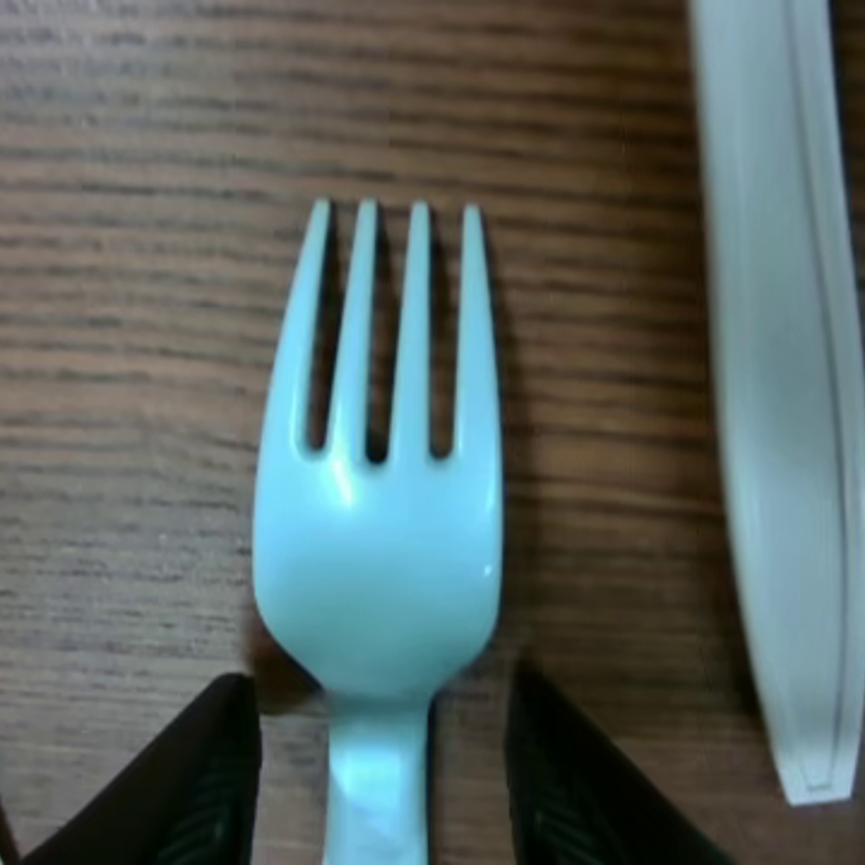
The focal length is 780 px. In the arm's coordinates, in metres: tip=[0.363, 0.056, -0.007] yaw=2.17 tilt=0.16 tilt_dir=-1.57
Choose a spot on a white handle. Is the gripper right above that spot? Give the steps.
White handle: at (376, 808)
Spot straight below the gripper: (382, 710)
Gap right in the picture ≈ 0.000 m
Gap up in the picture ≈ -0.009 m
Picture right, in the arm's axes = (cos(yaw), sin(yaw)) = (cos(2.17), sin(2.17)) = (-0.564, 0.826)
Picture up, in the arm's axes = (-sin(yaw), cos(yaw)) = (-0.826, -0.564)
Move = gap right · picture right + gap up · picture up = 0.000 · (-0.564, 0.826) + (-0.009) · (-0.826, -0.564) = (0.007, 0.005) m
Target = tip + move = (0.363, 0.056) + (0.007, 0.005) = (0.370, 0.061) m
Length of the move = √(0.007² + 0.005²) = 0.009 m
Lined up (within 0.02 m)? 0.009 < 0.02, so yes
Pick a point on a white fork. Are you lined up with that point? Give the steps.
White fork: at (376, 556)
Spot straight below the gripper: (382, 710)
Gap right in the picture ≈ 0.000 m
Gap up in the picture ≈ 0.024 m
Picture right, in the arm's axes = (cos(yaw), sin(yaw)) = (cos(2.17), sin(2.17)) = (-0.564, 0.826)
Picture up, in the arm's axes = (-sin(yaw), cos(yaw)) = (-0.826, -0.564)
Move = gap right · picture right + gap up · picture up = 0.000 · (-0.564, 0.826) + 0.024 · (-0.826, -0.564) = (-0.020, -0.014) m
Target = tip + move = (0.363, 0.056) + (-0.020, -0.014) = (0.343, 0.042) m
Length of the move = √((-0.020)² + (-0.014)²) = 0.024 m
Lined up (within 0.02 m)? 0.024 ≥ 0.02, so no
